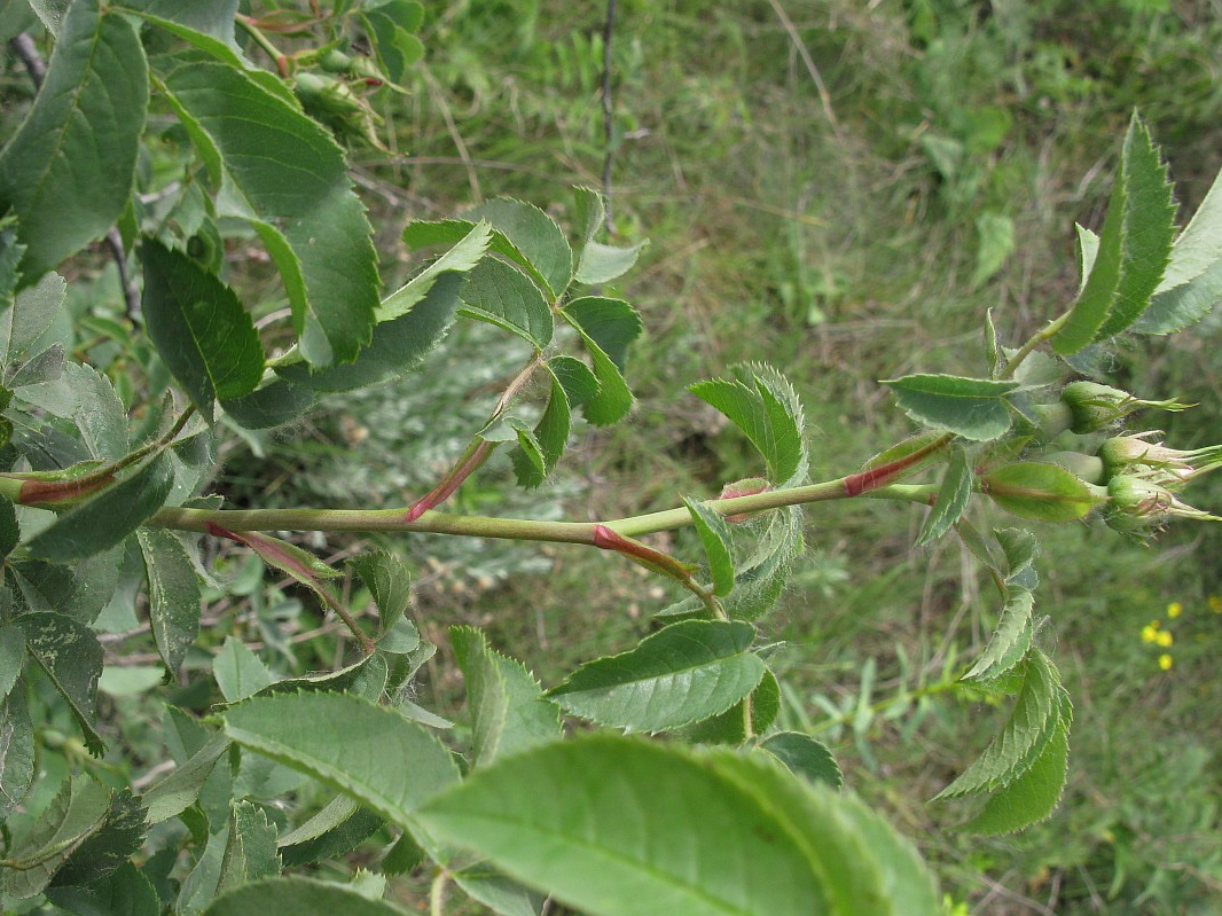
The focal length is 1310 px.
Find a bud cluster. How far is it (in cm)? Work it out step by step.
Location: (1138, 460)
Endpoints: (1062, 404), (1220, 517)
Apparent span = √((1220 − 1062)² + (517 − 404)²) = 194 px
Actual span ≈ 2.5 cm
Distance = focal length × actual span / apparent span = 1310 × 2.5 / 194 = 16.9 cm
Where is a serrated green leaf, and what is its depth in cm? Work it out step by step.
Location: (289, 201)
Endpoints: (213, 62), (367, 342)
Apparent span = √((367 − 213)² + (342 − 62)²) = 320 px
Actual span ≈ 3.5 cm
Distance = focal length × actual span / apparent span = 1310 × 3.5 / 320 = 14.3 cm
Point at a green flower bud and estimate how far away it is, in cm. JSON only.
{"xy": [1172, 456], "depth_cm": 16.7}
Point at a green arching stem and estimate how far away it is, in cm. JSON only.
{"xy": [498, 523], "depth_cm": 17.8}
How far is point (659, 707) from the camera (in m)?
0.168
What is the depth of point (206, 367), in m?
0.152
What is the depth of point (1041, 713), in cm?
17.0
